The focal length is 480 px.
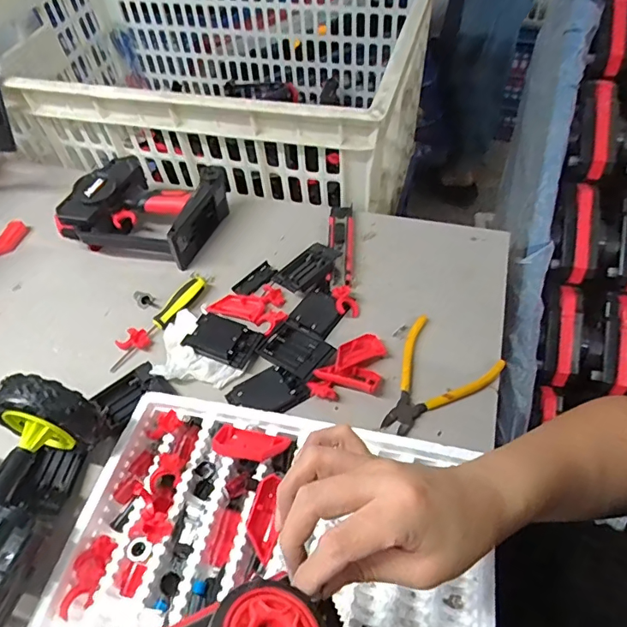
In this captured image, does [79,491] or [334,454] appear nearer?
[334,454]

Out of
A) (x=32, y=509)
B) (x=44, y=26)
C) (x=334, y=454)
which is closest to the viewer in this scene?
(x=334, y=454)

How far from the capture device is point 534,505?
0.301 m

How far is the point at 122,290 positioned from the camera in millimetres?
637

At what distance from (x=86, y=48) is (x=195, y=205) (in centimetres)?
85.0

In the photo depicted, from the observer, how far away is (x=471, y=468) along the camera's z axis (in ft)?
1.017

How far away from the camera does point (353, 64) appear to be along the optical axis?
3.831 ft

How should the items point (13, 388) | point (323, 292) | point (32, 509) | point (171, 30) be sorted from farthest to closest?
point (171, 30) > point (323, 292) > point (32, 509) > point (13, 388)

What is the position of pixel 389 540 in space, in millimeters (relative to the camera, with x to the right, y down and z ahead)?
(39, 116, 246)

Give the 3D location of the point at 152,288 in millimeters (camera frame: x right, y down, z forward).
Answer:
(-212, -33, 637)

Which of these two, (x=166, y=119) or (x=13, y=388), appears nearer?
(x=13, y=388)

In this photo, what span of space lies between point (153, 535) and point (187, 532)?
28 millimetres

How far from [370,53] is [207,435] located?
3.335 feet

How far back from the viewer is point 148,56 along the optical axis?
4.210ft

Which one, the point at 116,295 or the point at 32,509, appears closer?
the point at 32,509

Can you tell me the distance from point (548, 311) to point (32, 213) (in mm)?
783

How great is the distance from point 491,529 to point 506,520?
16 mm

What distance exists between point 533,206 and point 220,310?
16.89 inches

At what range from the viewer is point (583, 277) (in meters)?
0.678

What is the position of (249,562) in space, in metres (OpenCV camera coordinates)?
(-0.055, 0.214, 0.414)

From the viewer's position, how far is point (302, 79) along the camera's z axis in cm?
121.8

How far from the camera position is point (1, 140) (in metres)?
0.698

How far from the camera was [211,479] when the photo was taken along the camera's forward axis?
45.0cm
